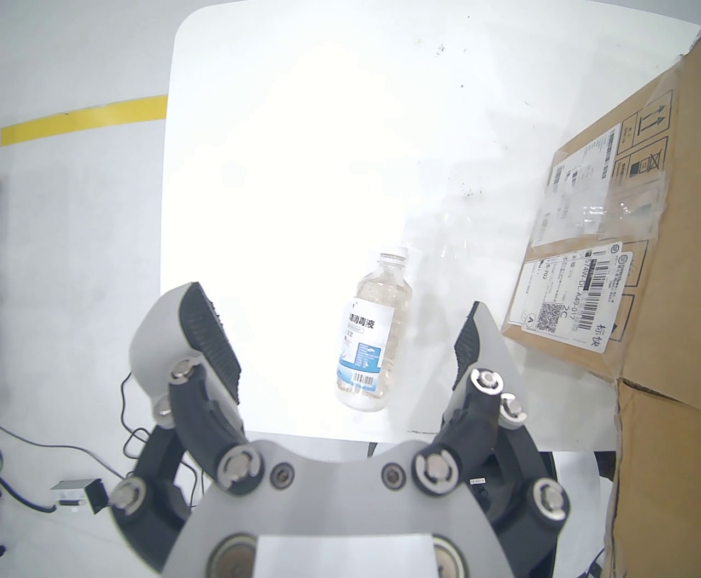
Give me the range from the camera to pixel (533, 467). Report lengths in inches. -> 2.8 inches
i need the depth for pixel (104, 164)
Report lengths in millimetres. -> 1019 millimetres
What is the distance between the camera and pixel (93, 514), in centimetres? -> 97.3 centimetres
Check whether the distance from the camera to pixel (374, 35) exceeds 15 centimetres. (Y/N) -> Y
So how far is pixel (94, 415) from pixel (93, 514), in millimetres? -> 421 millimetres
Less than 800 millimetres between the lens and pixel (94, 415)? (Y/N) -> N
